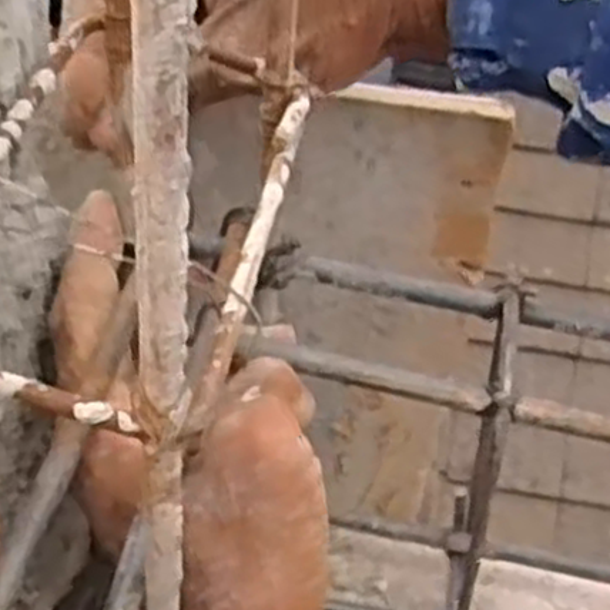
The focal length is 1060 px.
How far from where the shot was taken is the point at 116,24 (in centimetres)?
30.3

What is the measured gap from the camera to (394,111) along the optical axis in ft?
1.384

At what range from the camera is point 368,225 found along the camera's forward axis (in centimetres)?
45.0

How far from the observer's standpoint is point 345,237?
454 millimetres

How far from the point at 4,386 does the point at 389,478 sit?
365mm

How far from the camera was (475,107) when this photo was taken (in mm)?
419

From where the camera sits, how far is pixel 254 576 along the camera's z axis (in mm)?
269

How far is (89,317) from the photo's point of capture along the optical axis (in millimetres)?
315

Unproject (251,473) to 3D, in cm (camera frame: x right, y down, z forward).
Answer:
(-1.4, 4.4, 27.3)

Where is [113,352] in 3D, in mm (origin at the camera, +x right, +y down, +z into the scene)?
(-55, 14, 304)

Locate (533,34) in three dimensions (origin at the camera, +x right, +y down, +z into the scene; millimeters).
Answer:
(69, -81, 335)

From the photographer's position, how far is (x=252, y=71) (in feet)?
1.025

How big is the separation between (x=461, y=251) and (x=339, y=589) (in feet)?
0.499

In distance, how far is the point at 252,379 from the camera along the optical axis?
0.986ft
